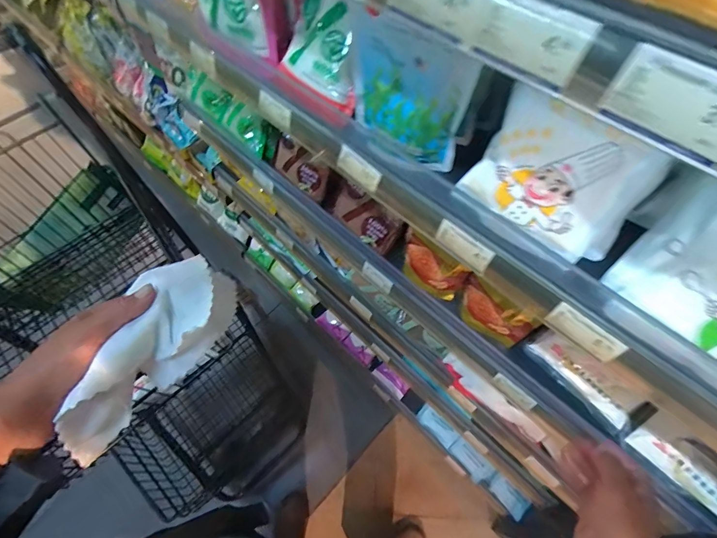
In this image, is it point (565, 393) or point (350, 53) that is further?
point (565, 393)

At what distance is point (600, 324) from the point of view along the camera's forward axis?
0.363 metres

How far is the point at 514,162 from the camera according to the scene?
0.337 m

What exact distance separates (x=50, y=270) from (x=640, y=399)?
1130 mm

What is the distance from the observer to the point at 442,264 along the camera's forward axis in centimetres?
57.1

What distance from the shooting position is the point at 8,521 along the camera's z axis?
0.285 meters

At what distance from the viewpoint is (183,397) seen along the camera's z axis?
3.505 ft

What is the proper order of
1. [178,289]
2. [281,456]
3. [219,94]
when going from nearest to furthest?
[178,289] → [219,94] → [281,456]

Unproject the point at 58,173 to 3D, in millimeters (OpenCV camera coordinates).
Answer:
(-630, -201, 788)

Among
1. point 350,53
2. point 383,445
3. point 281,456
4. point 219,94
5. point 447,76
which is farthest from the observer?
point 383,445

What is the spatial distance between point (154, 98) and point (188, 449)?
1076 millimetres

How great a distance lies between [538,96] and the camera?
313 mm

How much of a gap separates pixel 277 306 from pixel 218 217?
0.419 meters

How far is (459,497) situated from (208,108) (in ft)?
4.138

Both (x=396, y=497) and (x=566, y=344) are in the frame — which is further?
(x=396, y=497)

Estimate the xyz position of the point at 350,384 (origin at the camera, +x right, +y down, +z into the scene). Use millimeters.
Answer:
(-26, 392, 1285)

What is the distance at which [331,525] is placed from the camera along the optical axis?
3.742 ft

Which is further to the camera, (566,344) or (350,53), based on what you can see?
(566,344)

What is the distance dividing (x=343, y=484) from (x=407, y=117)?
1165mm

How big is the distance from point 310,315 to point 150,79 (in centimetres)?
90.3

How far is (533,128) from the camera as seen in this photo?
0.322 meters

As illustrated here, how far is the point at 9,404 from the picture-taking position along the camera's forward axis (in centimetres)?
30.4

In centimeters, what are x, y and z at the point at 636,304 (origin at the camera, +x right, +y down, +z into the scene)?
(24.4, 3.1, 33.2)
